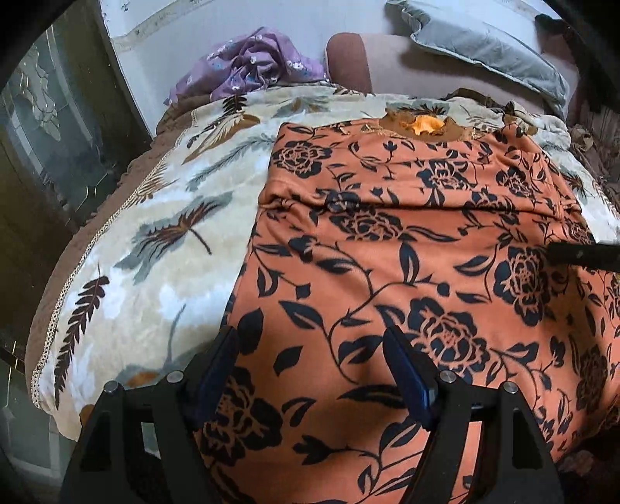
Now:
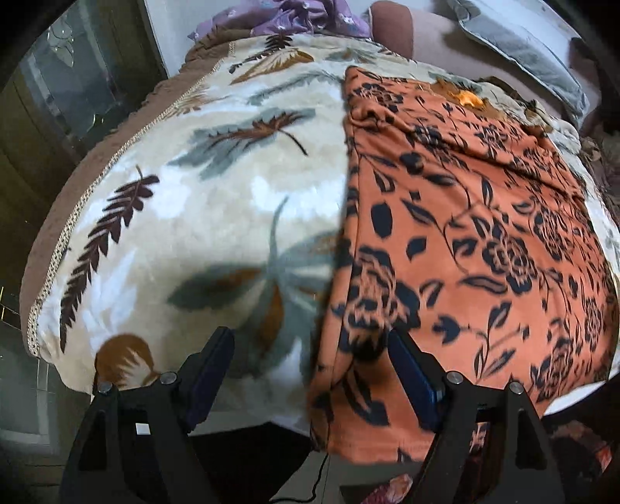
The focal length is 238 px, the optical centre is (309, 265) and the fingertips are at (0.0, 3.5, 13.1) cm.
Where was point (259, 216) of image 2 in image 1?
[163, 324]
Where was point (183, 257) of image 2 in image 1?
[115, 355]
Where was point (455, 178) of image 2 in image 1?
[353, 260]
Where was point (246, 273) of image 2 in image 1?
[148, 375]
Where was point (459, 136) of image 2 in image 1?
[388, 189]
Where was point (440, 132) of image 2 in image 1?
[359, 194]
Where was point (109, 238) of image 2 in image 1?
[80, 328]
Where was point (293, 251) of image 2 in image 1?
[182, 359]
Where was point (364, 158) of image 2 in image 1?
[254, 253]
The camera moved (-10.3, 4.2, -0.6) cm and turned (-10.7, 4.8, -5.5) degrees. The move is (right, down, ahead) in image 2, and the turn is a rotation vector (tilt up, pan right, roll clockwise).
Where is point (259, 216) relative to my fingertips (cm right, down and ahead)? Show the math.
In image 1: (163, 324)
Lens distortion: too large to triangulate
Depth by eye ≈ 16.7 cm
Right of the camera ≈ -3.6 cm
Down from the camera ≈ -3.6 cm
Offset = (right, down, depth) − fingertips = (-3.6, -3.6, 16.7) − (0.0, 3.5, 13.1) = (-3.6, -7.1, 3.6) cm
Would the fingertips close on that exact spot? no
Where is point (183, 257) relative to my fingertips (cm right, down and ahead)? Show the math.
In image 1: (115, 355)
Lens distortion: too large to triangulate
Depth by eye ≈ 15.3 cm
Right of the camera ≈ -9.1 cm
Down from the camera ≈ -0.6 cm
Offset = (right, down, depth) − fingertips = (-9.1, -0.6, 15.3) − (0.0, 3.5, 13.1) = (-9.1, -4.1, 2.2) cm
Would the fingertips close on that exact spot? no
